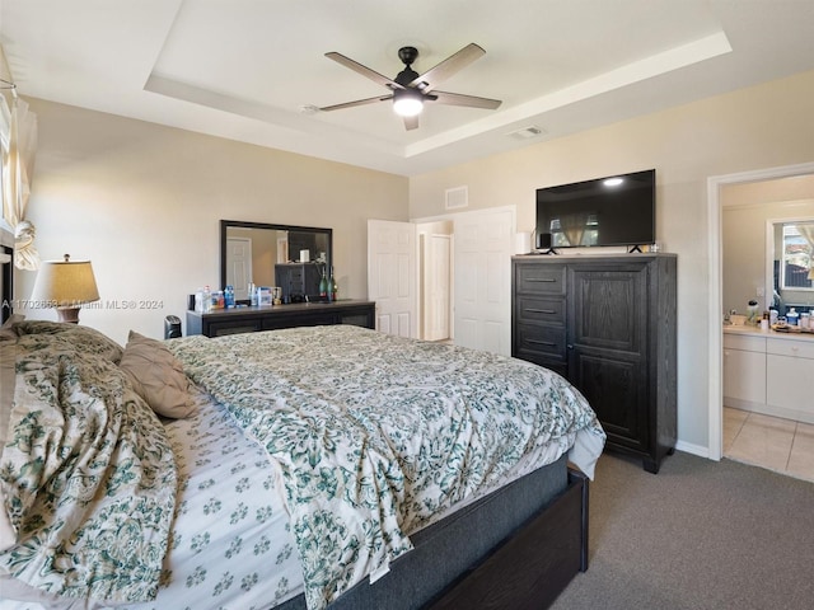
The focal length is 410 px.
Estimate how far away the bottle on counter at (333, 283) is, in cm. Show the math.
Edges: (332, 266), (332, 300)
True size ≈ 40.2 cm
Size in pixels = 300 - 266 = 34 px
Depth = focal length · true size / size in pixels = 410 · 40.2 / 34 = 484.8 cm
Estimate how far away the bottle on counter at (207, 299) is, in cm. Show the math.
Edges: (207, 286), (207, 312)
True size ≈ 24.3 cm
Size in pixels = 312 - 286 = 26 px
Depth = focal length · true size / size in pixels = 410 · 24.3 / 26 = 383.2 cm
